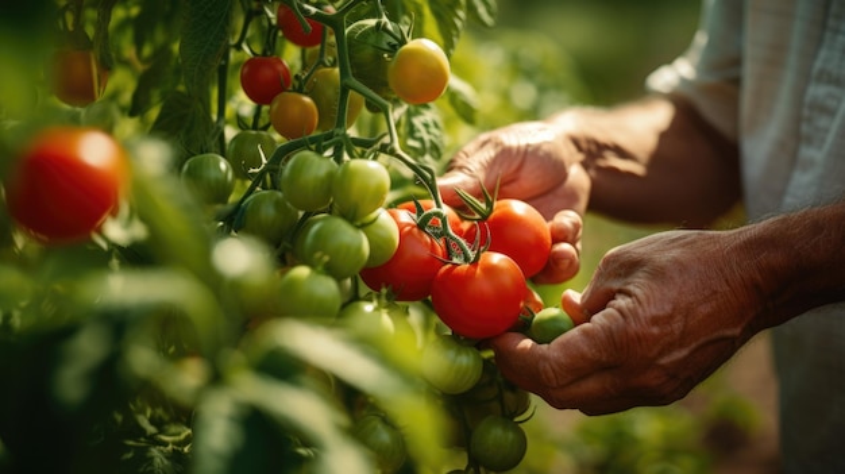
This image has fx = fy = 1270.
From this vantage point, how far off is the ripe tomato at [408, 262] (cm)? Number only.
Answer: 89.6
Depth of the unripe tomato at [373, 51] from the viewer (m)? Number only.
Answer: 0.900
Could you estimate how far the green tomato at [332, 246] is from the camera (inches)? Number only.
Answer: 31.3
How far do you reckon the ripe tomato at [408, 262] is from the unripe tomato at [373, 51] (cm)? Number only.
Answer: 15.2
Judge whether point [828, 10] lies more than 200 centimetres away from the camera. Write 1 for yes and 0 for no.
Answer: 0
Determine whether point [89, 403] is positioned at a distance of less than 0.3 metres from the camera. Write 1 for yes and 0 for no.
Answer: 0
